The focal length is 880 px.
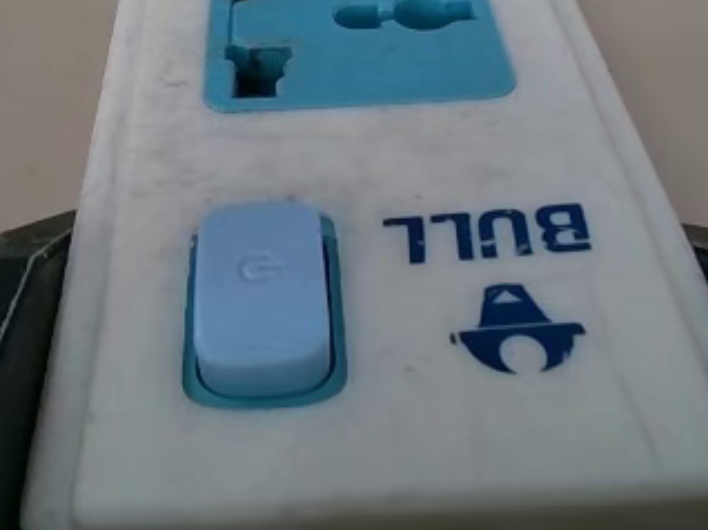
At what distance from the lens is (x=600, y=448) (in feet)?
0.216

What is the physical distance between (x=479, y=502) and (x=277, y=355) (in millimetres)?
18

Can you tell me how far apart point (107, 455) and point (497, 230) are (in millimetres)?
37

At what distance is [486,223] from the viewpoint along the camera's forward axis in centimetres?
7.8

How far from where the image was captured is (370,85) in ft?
0.298

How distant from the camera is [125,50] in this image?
9.7cm

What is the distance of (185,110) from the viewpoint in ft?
0.291

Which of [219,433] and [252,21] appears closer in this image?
[219,433]

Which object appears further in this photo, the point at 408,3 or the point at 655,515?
the point at 408,3

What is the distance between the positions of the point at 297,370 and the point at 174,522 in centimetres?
1.4

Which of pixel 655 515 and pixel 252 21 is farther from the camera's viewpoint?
pixel 252 21

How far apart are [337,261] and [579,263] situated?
2.0cm

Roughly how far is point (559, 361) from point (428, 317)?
0.035 ft

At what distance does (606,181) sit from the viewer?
81mm

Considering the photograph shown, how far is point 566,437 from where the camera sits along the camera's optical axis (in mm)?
66

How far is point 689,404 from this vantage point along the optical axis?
0.224 feet

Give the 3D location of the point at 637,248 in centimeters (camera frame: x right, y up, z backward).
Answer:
(2.4, 0.2, -7.6)

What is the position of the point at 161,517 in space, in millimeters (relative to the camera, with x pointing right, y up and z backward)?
(-13, -17, -62)

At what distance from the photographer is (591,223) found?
0.255ft

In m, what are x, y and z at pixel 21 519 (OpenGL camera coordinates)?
(-0.024, -0.018, -0.063)
